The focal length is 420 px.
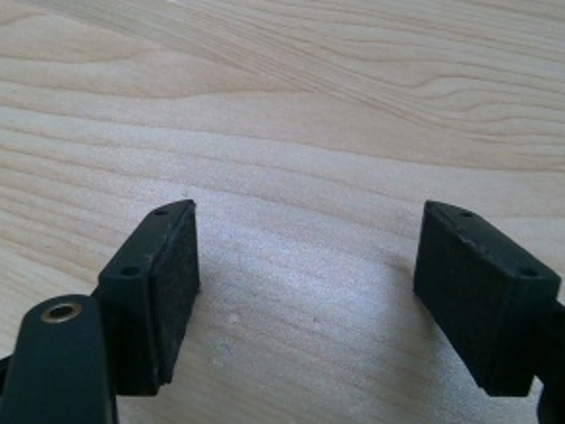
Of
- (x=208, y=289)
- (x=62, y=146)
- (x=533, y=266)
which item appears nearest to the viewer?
(x=533, y=266)

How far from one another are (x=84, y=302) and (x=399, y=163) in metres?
0.096

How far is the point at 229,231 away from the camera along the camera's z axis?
11.4 cm

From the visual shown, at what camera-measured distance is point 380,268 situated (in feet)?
0.362

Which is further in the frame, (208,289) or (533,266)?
(208,289)

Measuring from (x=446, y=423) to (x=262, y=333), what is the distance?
4.5cm

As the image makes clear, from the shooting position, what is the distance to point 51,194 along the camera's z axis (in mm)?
118

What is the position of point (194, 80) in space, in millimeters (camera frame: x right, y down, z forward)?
(-30, -44, 142)

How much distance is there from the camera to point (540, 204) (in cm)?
12.2

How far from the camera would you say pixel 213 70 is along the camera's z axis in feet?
0.475

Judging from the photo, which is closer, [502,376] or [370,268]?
[502,376]

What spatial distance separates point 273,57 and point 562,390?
12.7 centimetres

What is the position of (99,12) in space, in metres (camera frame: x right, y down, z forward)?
(-0.070, -0.076, 0.159)

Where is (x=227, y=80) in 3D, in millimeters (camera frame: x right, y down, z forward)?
(-19, -45, 143)

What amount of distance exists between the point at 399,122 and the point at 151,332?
0.336 ft

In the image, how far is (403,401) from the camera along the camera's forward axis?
9.4 cm

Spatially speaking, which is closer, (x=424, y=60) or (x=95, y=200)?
(x=95, y=200)

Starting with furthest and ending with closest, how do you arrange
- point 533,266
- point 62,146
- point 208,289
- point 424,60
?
1. point 424,60
2. point 62,146
3. point 208,289
4. point 533,266

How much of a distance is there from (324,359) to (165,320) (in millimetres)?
44

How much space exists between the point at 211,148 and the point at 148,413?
0.074 metres

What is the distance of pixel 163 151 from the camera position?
0.127 meters

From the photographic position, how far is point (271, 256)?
11.1 centimetres

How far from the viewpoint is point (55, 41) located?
150mm
